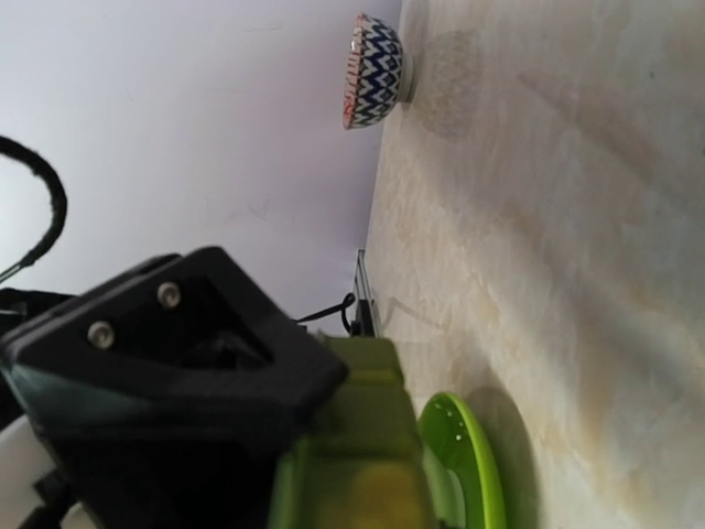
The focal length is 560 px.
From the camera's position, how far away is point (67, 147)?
0.71 metres

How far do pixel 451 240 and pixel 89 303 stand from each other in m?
0.26

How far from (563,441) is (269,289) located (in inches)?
25.82

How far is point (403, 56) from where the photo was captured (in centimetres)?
50.5

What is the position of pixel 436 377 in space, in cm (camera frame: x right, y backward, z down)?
(5.9, -36.1, 7.3)

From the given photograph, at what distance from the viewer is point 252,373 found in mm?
105

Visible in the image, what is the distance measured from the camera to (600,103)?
7.21 inches

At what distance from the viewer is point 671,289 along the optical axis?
140 mm

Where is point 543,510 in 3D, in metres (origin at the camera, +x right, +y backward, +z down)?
(0.075, -0.197, 0.093)

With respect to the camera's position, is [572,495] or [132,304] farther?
[572,495]

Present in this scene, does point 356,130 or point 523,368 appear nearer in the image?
point 523,368

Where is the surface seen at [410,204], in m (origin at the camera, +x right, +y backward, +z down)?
(0.056, -0.493, -0.053)

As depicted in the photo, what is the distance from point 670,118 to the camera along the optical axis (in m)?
0.14

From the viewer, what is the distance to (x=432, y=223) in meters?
0.41

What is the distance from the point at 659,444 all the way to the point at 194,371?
4.82 inches

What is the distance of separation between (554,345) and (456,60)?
24.1 cm

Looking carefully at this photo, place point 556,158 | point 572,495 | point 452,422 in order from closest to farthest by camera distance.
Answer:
point 572,495
point 556,158
point 452,422

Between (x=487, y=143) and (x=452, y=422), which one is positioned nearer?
(x=452, y=422)

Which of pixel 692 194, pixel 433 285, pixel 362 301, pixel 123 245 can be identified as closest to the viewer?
pixel 692 194

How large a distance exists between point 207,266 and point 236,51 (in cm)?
59.5

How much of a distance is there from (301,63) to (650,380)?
0.62 m

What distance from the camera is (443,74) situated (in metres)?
0.41

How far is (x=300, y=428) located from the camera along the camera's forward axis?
0.10m
